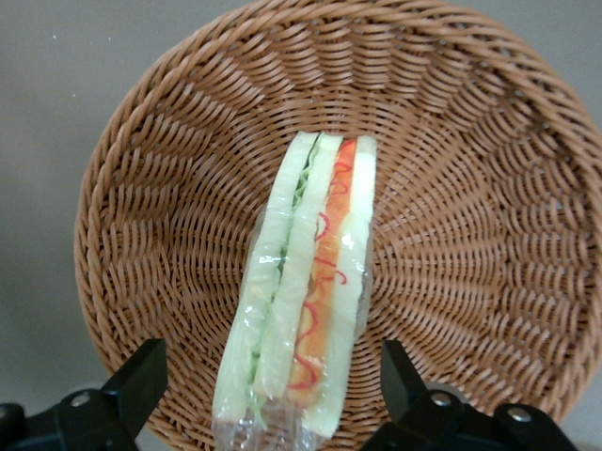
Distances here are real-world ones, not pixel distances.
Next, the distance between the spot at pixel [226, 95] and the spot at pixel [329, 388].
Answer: 6.3 inches
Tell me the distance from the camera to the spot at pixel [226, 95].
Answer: 8.0 inches
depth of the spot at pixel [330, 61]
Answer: 7.8 inches
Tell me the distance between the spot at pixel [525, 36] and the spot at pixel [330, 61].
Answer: 4.8 inches
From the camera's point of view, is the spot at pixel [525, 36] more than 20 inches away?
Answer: No
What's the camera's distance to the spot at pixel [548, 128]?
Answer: 6.9 inches
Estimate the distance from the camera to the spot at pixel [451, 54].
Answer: 6.9 inches
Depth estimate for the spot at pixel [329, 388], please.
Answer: 5.3 inches
